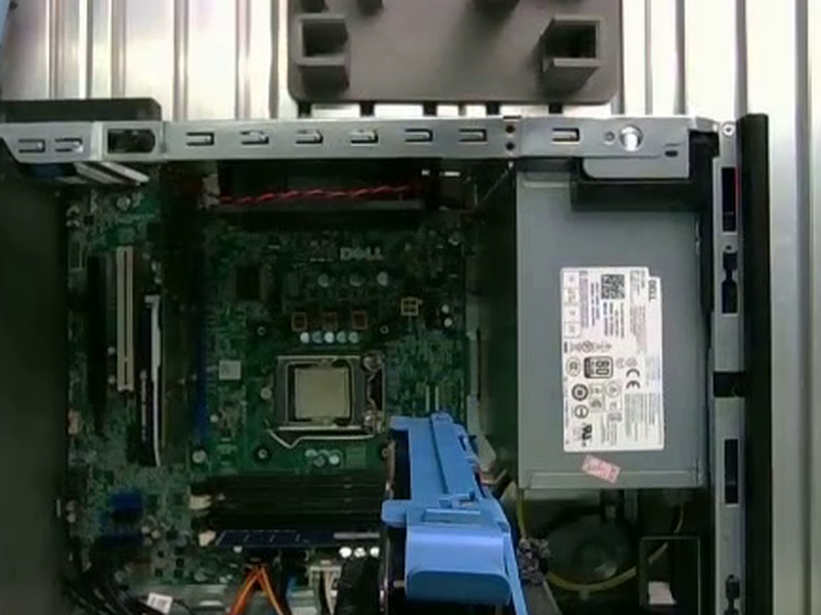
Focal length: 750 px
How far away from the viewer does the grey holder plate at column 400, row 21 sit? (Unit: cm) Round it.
Roughly 47 centimetres from the viewpoint.
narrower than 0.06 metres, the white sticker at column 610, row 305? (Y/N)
Y
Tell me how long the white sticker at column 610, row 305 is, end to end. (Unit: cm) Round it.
About 8 centimetres.
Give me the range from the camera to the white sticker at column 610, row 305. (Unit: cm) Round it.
32 centimetres, roughly.
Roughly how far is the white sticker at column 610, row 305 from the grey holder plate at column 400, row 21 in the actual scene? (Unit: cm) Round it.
Roughly 25 centimetres in a straight line.
